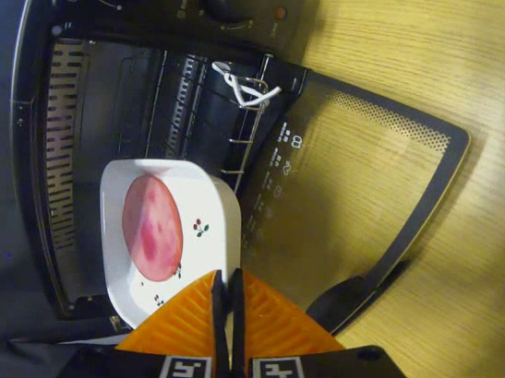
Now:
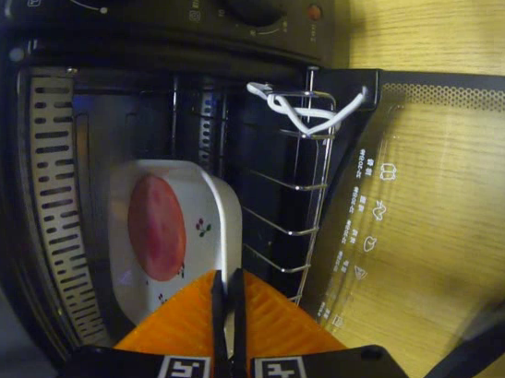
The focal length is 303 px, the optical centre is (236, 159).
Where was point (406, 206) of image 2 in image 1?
[315, 170]
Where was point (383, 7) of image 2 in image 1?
[342, 16]
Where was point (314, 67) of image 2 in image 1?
[269, 55]
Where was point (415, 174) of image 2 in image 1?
[328, 149]
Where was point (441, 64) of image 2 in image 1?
[368, 70]
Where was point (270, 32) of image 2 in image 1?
[237, 28]
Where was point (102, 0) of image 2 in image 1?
[118, 0]
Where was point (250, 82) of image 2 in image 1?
[216, 61]
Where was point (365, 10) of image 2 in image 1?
[327, 14]
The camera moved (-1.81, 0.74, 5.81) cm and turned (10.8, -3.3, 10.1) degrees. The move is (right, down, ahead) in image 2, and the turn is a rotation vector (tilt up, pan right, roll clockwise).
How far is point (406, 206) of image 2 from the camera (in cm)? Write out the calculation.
Same point in image 1: (315, 170)
Lens distortion: too large to triangulate
Depth by eye ≈ 13.7 cm
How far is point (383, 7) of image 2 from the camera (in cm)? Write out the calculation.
Same point in image 1: (342, 16)
Lens distortion: too large to triangulate
Depth by eye ≈ 13.7 cm
